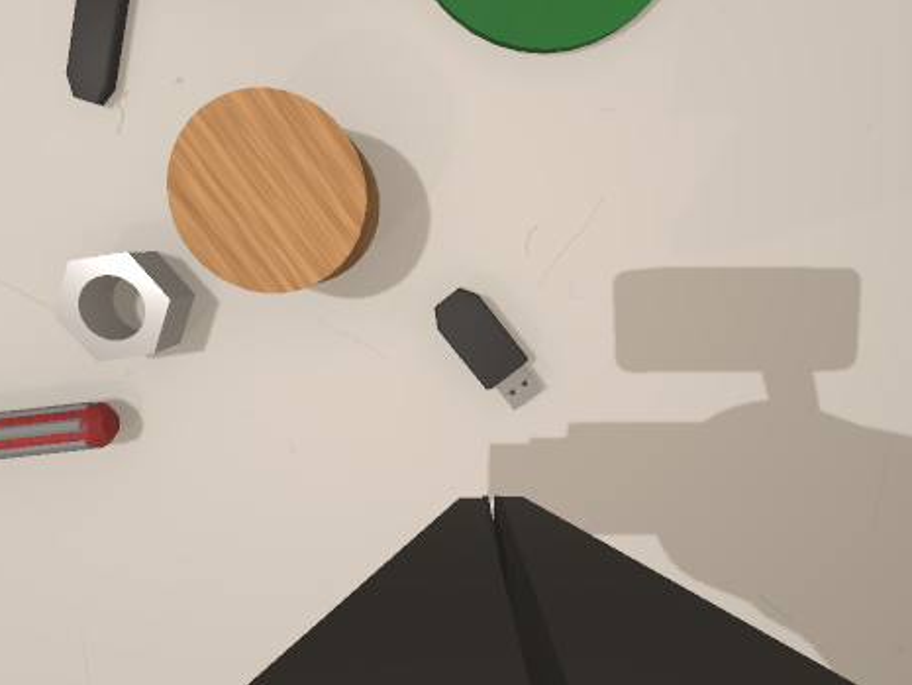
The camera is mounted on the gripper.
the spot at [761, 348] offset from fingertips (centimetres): right by 10.5, up by 1.4, forward by 8.2
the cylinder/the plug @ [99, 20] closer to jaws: cylinder
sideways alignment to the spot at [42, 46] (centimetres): left by 13.5
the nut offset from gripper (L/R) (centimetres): left by 12.3
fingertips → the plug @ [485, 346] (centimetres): 7.3
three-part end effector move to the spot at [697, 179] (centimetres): right by 7.6, up by 7.2, forward by 8.3
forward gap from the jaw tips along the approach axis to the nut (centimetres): 7.2
